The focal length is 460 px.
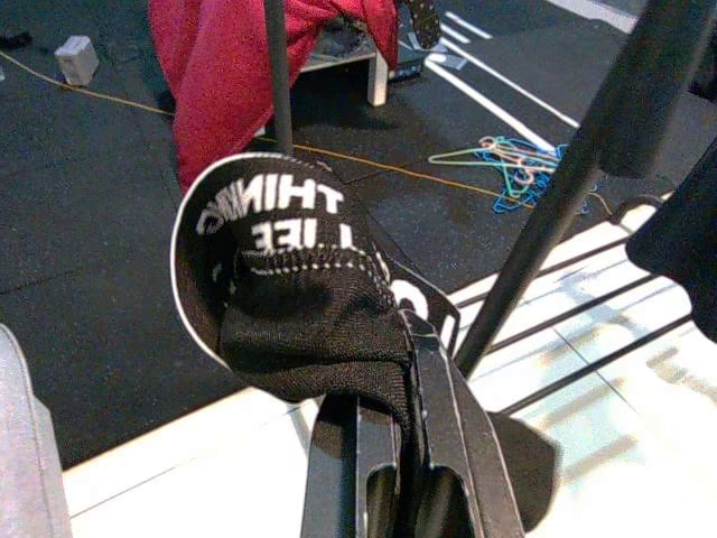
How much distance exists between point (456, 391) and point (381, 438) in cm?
1.6

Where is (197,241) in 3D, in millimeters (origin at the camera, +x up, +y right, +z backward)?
(5, -35, -96)

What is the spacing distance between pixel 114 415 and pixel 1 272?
48.0cm

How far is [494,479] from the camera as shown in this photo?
0.07 meters

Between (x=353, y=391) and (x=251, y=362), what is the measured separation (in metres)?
0.02

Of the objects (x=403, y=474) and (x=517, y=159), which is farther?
(x=517, y=159)

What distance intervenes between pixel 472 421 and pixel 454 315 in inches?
2.53

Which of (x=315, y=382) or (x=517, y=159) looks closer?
(x=315, y=382)

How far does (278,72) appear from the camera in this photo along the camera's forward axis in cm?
45.2

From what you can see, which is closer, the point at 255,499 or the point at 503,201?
the point at 255,499

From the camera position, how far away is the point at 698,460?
2.796 feet

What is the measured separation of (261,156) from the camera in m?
0.09

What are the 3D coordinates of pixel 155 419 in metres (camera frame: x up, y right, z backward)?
(-0.279, -0.377, -0.830)

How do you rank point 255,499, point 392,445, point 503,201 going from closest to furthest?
1. point 392,445
2. point 255,499
3. point 503,201

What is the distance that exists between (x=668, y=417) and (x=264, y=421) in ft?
2.61

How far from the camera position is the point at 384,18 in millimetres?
1174

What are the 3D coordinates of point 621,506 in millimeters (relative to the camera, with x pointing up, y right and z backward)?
(-415, 452, -785)

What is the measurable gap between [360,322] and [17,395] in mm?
609

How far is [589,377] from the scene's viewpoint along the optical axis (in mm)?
950

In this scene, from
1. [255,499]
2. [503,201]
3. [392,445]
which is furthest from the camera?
[503,201]

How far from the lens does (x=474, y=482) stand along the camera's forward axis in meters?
0.06

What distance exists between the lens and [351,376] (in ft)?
0.25

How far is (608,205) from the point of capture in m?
1.32
